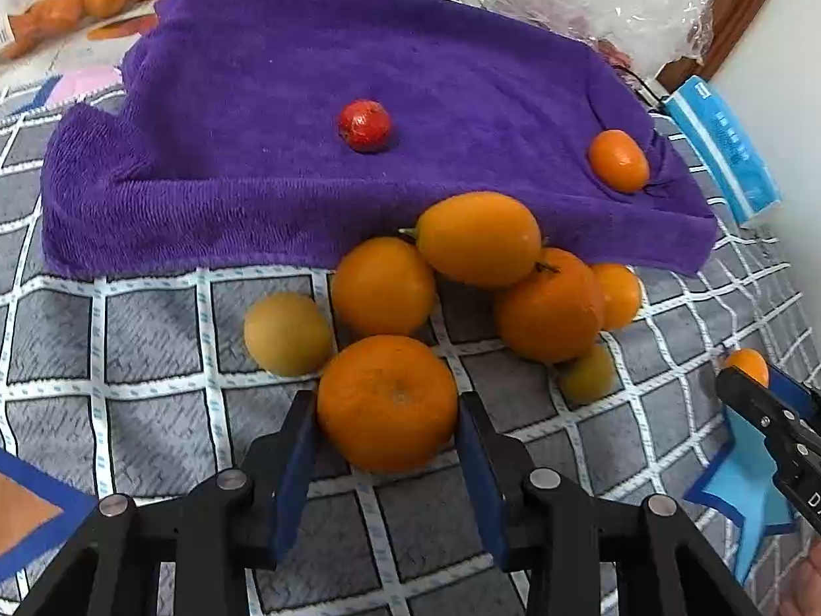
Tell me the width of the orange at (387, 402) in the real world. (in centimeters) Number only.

3.8

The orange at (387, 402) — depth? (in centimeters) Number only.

10.1

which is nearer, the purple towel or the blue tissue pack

purple towel

